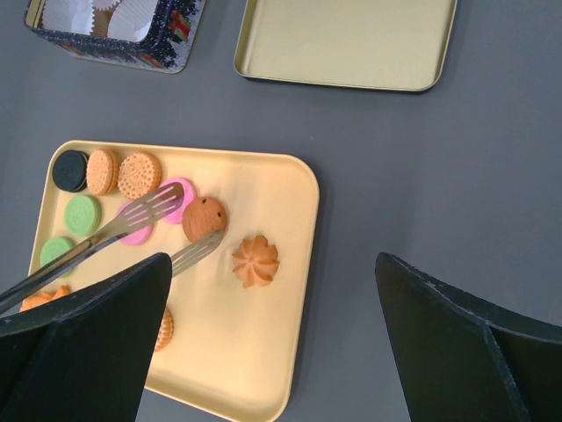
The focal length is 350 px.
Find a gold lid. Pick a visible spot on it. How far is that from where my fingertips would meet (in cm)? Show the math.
Where the fingertips would meet: pixel (272, 260), depth ≈ 14.9 cm
Gold lid: pixel (350, 39), depth ≈ 29.0 cm
Ahead = object depth − fingertip depth = 29.0 − 14.9 = 14.1 cm
Right of the fingertips ≈ 6.3 cm
Down from the fingertips ≈ -16.8 cm
Distance = √(ahead² + right² + down²) = √(14.1² + 6.3² + (-16.8)²) = 22.8 cm
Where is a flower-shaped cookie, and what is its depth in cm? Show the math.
Pixel: (256, 261)
Edge pixels: (252, 238), (257, 285)
Span in the image = √((257 − 252)² + (285 − 238)²) = 47 px
Physical span ≈ 4.0 cm
Depth = focal length × physical span / span in the image = 350 × 4.0 / 47 = 29.8 cm
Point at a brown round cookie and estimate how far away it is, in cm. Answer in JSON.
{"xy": [204, 219], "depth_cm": 30.4}
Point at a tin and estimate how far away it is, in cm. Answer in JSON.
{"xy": [171, 49], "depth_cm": 32.4}
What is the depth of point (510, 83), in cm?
24.8
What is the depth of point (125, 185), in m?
0.34
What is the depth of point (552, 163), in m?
0.23
